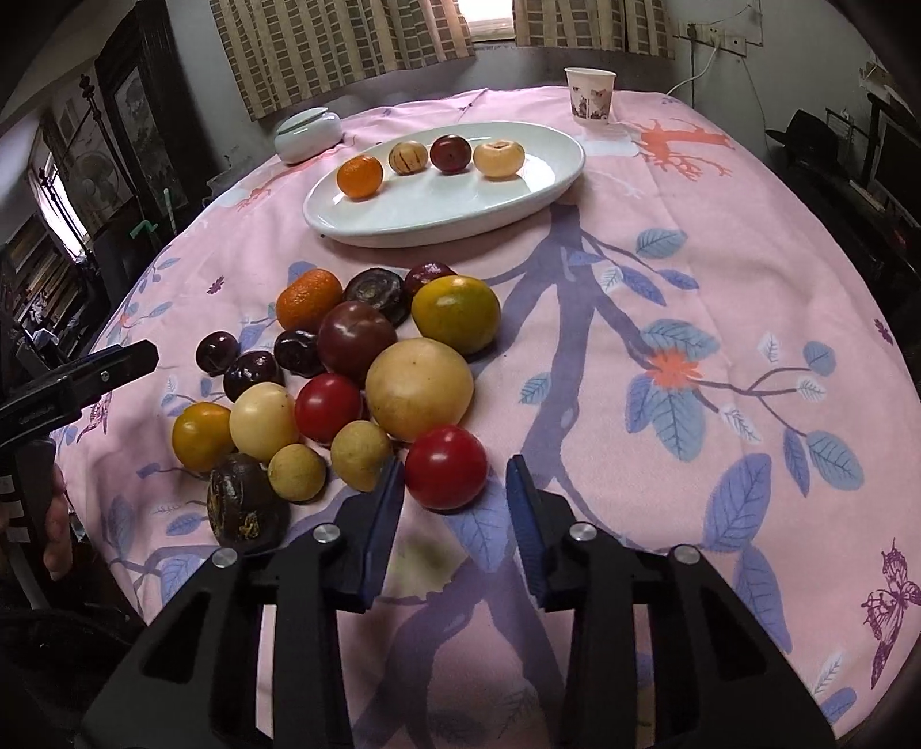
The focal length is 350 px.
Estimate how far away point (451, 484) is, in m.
0.12
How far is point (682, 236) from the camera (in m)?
0.19
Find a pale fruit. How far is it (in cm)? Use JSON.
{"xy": [420, 383], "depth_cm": 13.7}
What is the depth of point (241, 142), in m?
1.16
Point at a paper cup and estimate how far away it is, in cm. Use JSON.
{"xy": [590, 87], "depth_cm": 32.8}
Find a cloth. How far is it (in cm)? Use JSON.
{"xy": [695, 370], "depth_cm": 13.9}
